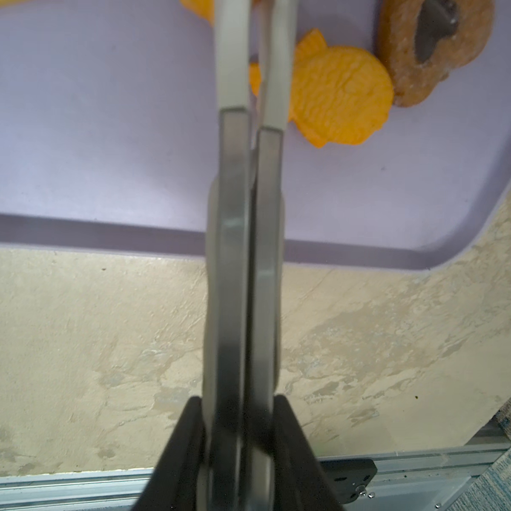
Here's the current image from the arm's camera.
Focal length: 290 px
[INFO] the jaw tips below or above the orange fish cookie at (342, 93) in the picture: below
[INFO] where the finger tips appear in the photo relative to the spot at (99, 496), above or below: above
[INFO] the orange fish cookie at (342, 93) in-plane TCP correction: right 4.2 centimeters, up 9.0 centimeters
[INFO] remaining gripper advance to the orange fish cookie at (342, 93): 7.0 centimeters
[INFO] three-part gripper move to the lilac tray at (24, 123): left 8.8 centimeters, up 8.0 centimeters, forward 6.4 centimeters
